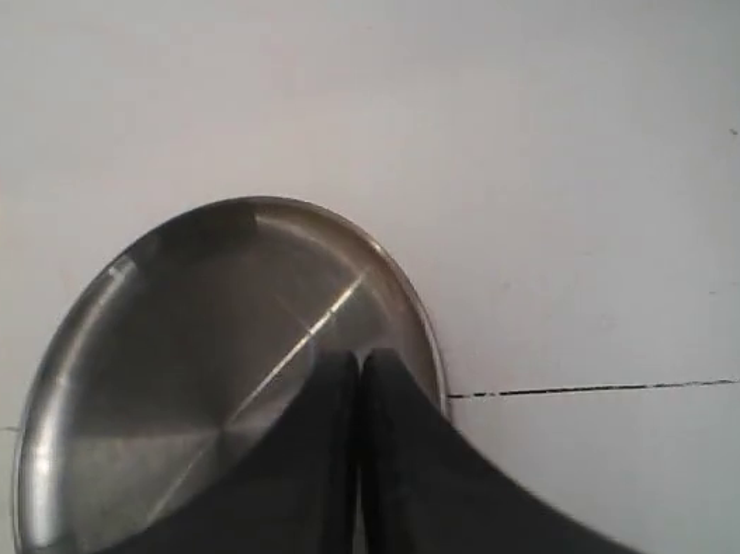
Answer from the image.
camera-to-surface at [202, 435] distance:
37.9 centimeters
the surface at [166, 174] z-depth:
45.9 centimeters
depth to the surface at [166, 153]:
46.6 centimeters
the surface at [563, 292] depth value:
33.6 centimeters
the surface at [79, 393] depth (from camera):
41.2 centimeters
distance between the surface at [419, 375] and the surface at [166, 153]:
24.4 centimeters
